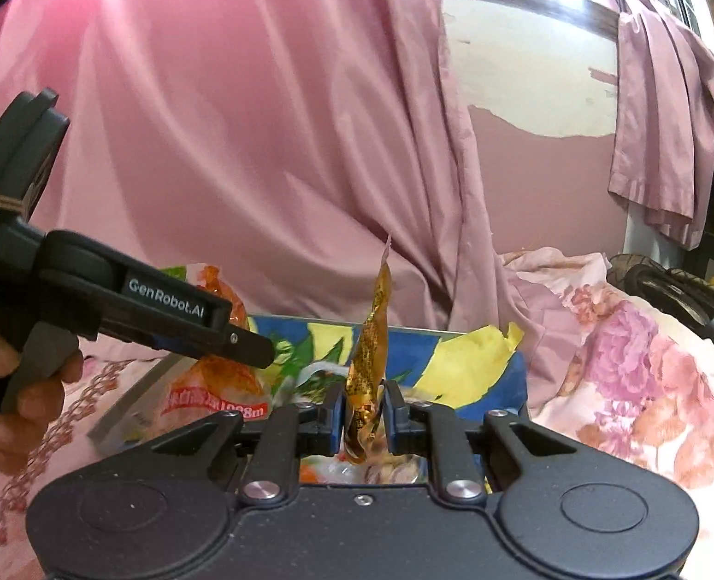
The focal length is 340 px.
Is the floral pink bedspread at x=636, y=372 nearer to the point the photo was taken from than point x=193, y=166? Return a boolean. True
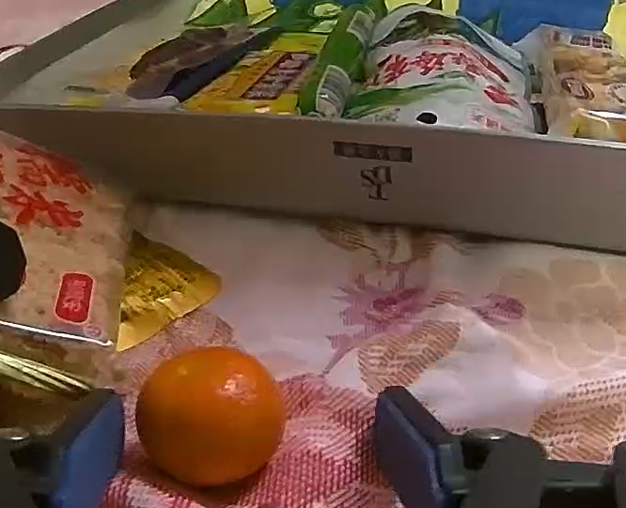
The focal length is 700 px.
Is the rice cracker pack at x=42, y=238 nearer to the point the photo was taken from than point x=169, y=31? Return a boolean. True
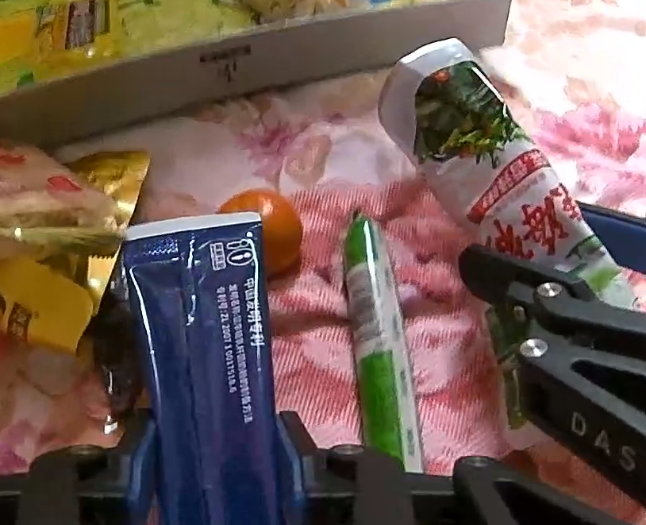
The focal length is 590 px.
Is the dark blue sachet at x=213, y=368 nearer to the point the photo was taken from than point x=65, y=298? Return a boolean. True
